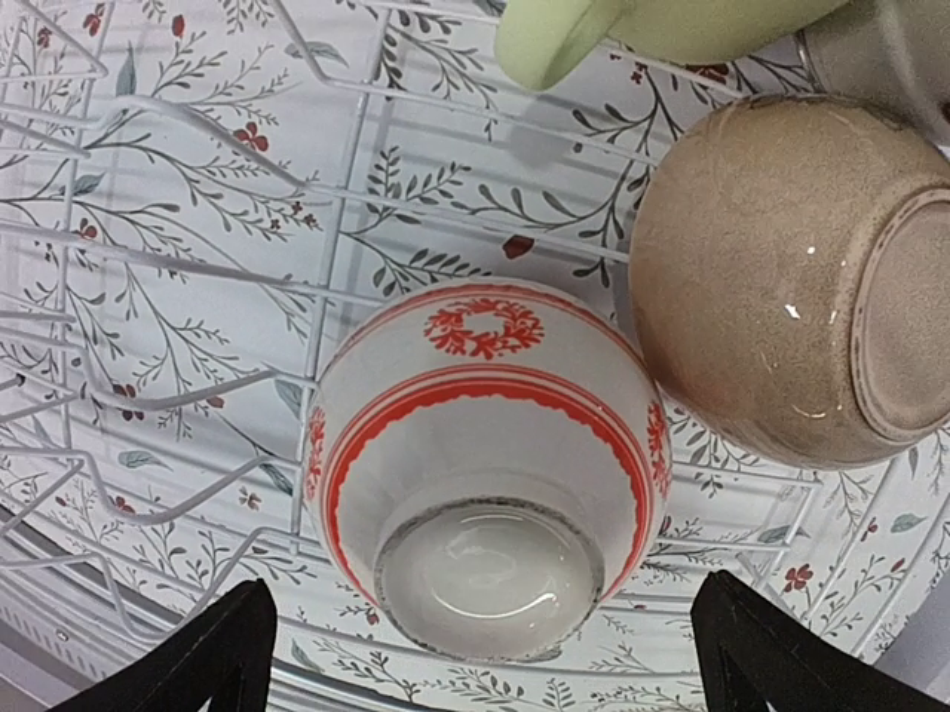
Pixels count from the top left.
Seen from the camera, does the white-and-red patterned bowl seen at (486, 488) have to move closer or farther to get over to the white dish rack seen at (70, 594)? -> Farther.
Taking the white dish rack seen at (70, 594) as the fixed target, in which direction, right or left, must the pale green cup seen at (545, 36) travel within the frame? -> Left.
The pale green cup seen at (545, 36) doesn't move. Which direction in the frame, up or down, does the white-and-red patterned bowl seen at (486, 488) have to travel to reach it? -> Up.
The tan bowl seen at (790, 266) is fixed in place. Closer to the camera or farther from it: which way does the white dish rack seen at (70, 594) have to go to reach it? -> Closer.
